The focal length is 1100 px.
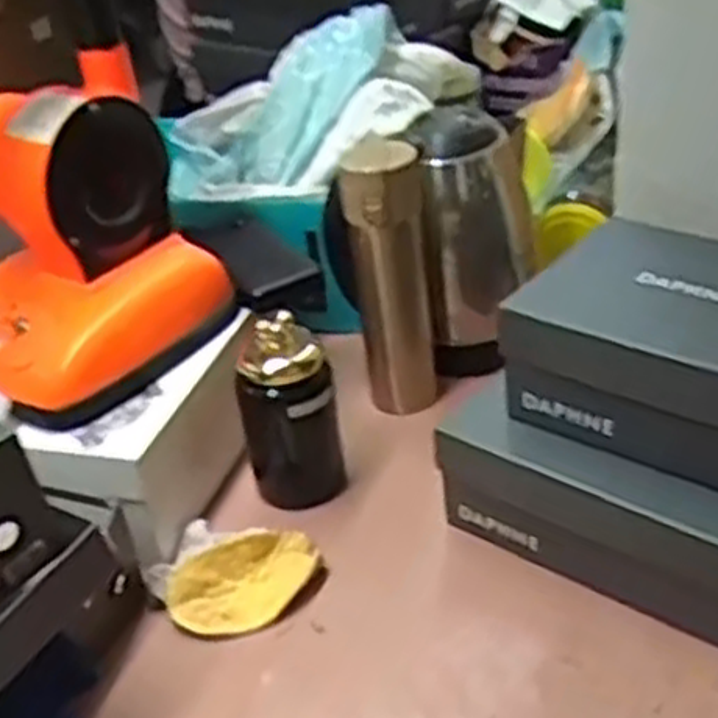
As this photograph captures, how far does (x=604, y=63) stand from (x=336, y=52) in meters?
0.277

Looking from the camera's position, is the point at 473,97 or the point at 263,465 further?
the point at 473,97

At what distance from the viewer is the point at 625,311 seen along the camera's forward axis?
74.1 cm

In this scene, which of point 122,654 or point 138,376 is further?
point 138,376

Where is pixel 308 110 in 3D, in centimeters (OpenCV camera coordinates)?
(-4.8, -23.6, 107.4)

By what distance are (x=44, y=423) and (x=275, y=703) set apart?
0.904 ft

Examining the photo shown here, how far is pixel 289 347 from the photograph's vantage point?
0.848 metres

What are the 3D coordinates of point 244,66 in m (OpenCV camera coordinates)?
(-0.136, -0.345, 1.342)

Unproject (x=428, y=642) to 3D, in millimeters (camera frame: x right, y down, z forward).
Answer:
(50, 204, 778)

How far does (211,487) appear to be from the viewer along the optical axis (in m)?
0.897

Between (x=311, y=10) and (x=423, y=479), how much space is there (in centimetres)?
59.1

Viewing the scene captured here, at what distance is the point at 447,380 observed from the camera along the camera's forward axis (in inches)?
40.03

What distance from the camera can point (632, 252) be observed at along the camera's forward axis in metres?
0.786

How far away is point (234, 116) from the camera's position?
3.698 feet

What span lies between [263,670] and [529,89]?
84.1cm

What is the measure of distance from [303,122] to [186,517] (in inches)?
15.80

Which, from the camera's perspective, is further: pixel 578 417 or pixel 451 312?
pixel 451 312

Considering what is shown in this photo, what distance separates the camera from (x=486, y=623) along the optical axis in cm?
78.4

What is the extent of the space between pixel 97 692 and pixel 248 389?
26.2 centimetres

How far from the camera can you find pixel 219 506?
0.930 m

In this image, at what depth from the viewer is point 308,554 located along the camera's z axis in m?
0.844

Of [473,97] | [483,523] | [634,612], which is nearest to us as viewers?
[634,612]

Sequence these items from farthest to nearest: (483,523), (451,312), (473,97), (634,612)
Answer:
(473,97)
(451,312)
(483,523)
(634,612)
